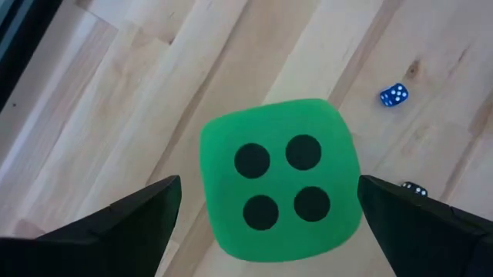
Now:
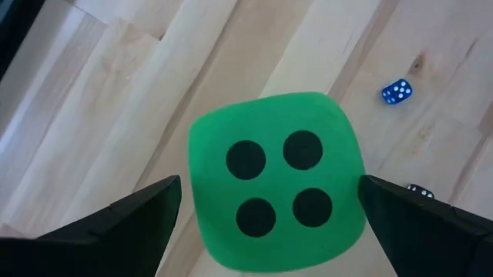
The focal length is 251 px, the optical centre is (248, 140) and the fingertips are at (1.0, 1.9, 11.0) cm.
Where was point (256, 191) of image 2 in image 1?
[261, 188]
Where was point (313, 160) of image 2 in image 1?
[312, 161]
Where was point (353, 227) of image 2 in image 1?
[349, 222]
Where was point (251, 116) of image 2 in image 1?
[260, 122]
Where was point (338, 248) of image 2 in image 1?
[335, 240]
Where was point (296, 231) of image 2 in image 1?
[297, 225]
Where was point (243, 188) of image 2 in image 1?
[250, 186]
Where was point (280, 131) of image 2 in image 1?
[283, 135]
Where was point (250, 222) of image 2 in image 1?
[256, 217]
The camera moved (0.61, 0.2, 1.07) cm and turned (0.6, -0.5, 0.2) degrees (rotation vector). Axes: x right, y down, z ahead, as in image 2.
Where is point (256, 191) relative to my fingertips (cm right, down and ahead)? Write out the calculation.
Same point in image 1: (261, 188)
Lens distortion: small
Without the rotation = (261, 188) rotated by (-0.6, 0.5, -0.2) degrees = (263, 191)
Parallax in x = 263 - 256 = 7 px, too small to triangulate
Estimated depth ≈ 10.7 cm
Right of the camera = (x - centre x) * depth / focal length = (256 - 248) * 10.7 / 251 = 0.3 cm
Down from the camera = (y - centre y) * depth / focal length = (191 - 140) * 10.7 / 251 = 2.2 cm
From the fingertips = (right, down, depth) - fingertips = (0.3, 2.2, 10.7) - (1.0, 1.9, 11.0) = (-0.7, 0.3, -0.3) cm
If I closed now, would that point be between the fingertips? yes
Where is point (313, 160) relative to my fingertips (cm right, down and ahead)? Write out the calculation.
Same point in image 1: (312, 161)
Lens distortion: small
Without the rotation = (312, 161) rotated by (-0.6, 0.5, -0.2) degrees = (314, 163)
Parallax in y = 163 - 160 = 3 px, too small to triangulate
Estimated depth ≈ 10.7 cm
Right of the camera = (x - centre x) * depth / focal length = (313 - 248) * 10.7 / 251 = 2.8 cm
Down from the camera = (y - centre y) * depth / focal length = (160 - 140) * 10.7 / 251 = 0.9 cm
From the fingertips = (right, down, depth) - fingertips = (2.8, 0.9, 10.7) - (1.0, 1.9, 11.0) = (1.8, -1.0, -0.3) cm
If I closed now, would that point be between the fingertips? maybe
